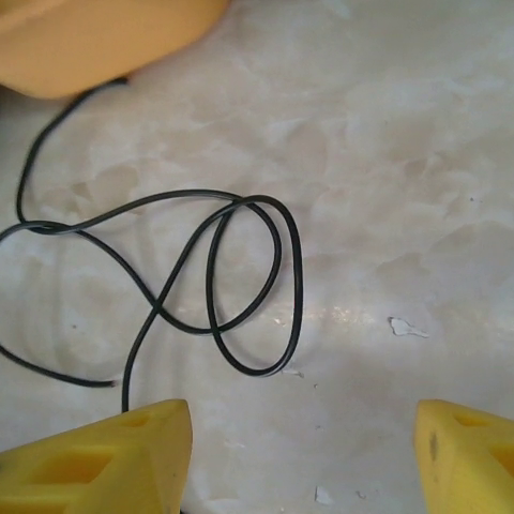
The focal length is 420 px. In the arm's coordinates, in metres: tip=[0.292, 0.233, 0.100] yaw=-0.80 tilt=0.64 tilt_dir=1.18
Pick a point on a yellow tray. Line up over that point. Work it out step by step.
Yellow tray: pixel (46, 48)
Where the gripper would land: (359, 371)
Error right in the picture: about -0.119 m
Error up in the picture: about 0.134 m
Picture right, in the arm's axes = (cos(yaw), sin(yaw)) = (cos(-0.80), sin(-0.80)) = (0.697, -0.717)
Picture up, in the arm's axes = (-sin(yaw), cos(yaw)) = (0.717, 0.697)
Move = error right * picture right + error up * picture up = -0.119 * (0.697, -0.717) + 0.134 * (0.717, 0.697) = (0.013, 0.179) m
New position = tip + move = (0.292, 0.233) + (0.013, 0.179) = (0.305, 0.412) m
Distance to move = sqrt(0.013^2 + 0.179^2) = 0.179 m
Lined up already (within 0.02 m)? 0.179 >= 0.02, so no
